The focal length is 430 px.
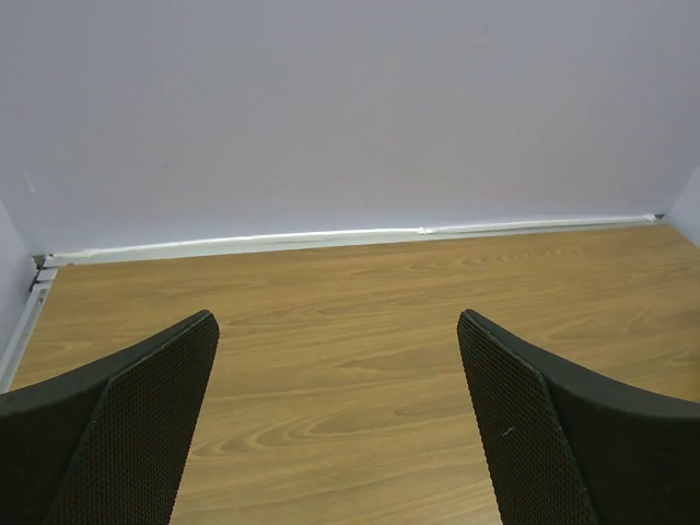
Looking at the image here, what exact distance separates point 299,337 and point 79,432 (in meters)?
0.48

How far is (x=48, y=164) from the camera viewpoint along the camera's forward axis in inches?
21.93

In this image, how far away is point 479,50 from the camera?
59.0 centimetres

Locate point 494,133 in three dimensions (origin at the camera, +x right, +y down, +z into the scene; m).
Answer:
(0.226, -0.215, 0.681)

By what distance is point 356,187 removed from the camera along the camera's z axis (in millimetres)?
687

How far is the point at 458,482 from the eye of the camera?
42.6cm

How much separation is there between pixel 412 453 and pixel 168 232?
47.8cm

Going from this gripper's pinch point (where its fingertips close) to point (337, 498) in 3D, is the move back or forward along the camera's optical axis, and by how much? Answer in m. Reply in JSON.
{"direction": "forward", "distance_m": 0.255}

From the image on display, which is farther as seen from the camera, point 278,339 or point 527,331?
point 527,331

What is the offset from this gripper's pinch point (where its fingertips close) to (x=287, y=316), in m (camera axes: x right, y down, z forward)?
(-0.083, 0.048, 0.424)

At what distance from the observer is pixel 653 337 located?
2.013 ft

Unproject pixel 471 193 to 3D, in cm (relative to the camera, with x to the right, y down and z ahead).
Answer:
(20.7, -13.2, 74.8)

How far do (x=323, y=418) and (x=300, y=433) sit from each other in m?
0.03

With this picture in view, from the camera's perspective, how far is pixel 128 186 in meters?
0.60

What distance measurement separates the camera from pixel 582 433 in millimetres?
70

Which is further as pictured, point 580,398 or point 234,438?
point 234,438

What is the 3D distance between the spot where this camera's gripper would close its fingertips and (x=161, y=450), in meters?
0.07

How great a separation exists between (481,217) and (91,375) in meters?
0.77

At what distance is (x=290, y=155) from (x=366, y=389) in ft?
1.15

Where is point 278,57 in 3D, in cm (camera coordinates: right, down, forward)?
(-9.5, -26.7, 53.8)

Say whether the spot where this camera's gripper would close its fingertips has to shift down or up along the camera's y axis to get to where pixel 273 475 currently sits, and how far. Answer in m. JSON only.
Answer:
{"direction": "down", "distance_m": 0.185}

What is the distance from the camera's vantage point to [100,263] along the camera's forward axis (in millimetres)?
623

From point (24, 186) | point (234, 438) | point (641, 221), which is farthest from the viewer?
point (641, 221)

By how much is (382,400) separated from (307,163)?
35.8cm

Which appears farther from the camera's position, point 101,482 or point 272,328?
point 272,328

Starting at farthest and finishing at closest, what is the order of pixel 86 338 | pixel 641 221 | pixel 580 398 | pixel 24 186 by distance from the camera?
1. pixel 641 221
2. pixel 24 186
3. pixel 86 338
4. pixel 580 398

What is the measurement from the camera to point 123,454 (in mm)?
91
